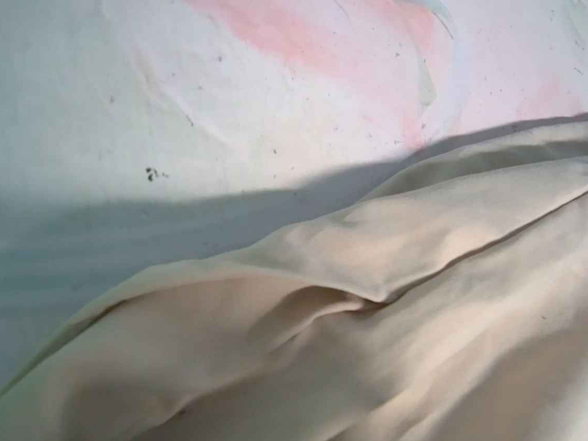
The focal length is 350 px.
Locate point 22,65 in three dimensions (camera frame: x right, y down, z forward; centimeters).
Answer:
(-7.8, -4.1, 10.6)

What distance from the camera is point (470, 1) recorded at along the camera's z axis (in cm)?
22.9

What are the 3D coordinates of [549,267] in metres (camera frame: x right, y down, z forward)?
(0.131, 0.024, 0.182)

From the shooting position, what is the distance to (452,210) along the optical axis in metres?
0.162

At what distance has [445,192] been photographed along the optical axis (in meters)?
0.164

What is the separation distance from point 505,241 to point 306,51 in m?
0.125

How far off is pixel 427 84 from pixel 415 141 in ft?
0.112

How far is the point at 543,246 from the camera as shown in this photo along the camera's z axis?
0.184 metres

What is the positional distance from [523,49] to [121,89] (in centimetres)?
25.1

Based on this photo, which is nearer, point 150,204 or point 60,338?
point 60,338

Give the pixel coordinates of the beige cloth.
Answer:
(421, 339)

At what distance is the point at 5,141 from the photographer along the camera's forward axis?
0.325 ft

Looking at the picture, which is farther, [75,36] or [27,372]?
[75,36]

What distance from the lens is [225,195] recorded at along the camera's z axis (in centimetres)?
12.6

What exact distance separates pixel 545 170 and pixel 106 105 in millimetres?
217

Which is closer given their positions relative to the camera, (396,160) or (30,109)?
(30,109)

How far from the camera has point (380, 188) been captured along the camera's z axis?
0.159m

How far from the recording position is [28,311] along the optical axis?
0.091 m
